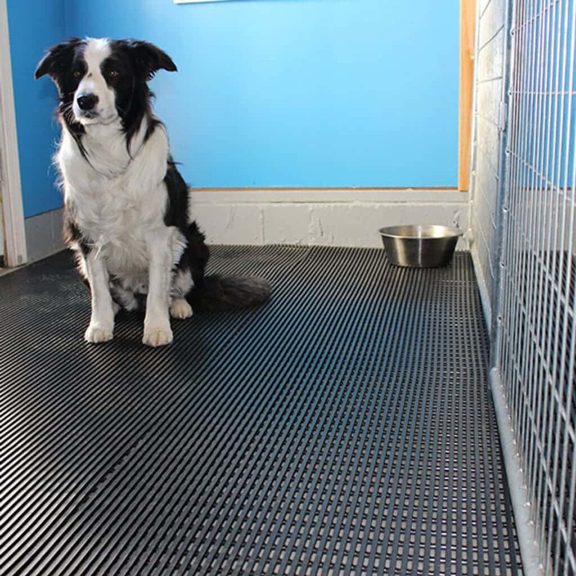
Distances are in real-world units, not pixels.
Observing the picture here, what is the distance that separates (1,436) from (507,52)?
1.72m

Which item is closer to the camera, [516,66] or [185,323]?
[516,66]

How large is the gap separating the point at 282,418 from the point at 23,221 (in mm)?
2512

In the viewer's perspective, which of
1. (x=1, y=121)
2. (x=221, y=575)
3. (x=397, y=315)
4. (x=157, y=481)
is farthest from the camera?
(x=1, y=121)

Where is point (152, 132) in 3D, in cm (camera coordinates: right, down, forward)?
(-51, -59, 282)

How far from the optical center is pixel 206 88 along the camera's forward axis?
168 inches

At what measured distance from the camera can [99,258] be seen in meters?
2.83

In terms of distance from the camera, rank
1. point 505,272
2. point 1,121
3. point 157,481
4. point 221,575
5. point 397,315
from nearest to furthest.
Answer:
point 221,575 < point 157,481 < point 505,272 < point 397,315 < point 1,121

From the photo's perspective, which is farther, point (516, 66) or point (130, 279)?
point (130, 279)

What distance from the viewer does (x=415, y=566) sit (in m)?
1.41

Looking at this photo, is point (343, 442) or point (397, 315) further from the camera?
point (397, 315)

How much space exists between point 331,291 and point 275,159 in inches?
48.5

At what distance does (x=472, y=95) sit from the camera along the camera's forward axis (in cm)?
394

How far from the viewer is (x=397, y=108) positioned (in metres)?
4.05

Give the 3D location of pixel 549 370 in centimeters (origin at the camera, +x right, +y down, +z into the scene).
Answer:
(49, 15, 139)

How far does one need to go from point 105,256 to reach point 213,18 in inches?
75.2

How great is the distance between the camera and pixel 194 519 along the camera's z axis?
1.59 metres

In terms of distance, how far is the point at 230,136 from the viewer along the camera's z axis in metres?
4.30

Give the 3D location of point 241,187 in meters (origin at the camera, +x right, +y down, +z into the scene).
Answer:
(-0.27, -0.59, 4.35)

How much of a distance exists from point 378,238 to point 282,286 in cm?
98

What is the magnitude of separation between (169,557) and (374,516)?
17.1 inches

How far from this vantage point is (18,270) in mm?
3910

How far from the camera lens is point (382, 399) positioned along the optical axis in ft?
7.13
